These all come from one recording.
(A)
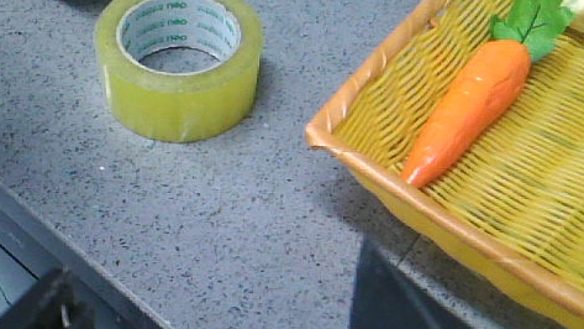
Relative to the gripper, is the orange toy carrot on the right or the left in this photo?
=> right
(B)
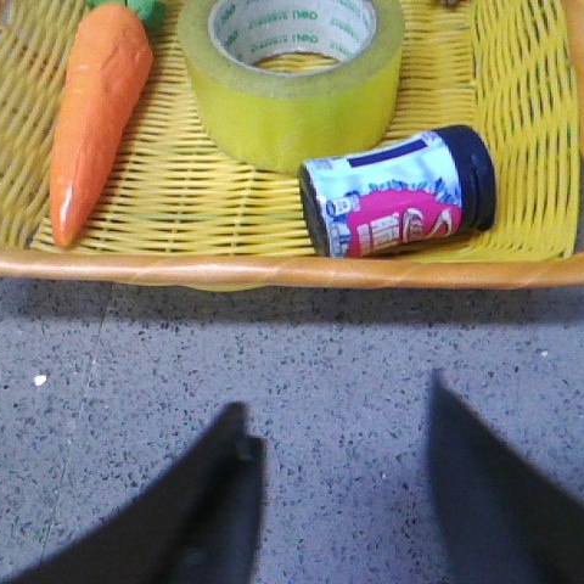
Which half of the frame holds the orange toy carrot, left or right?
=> left
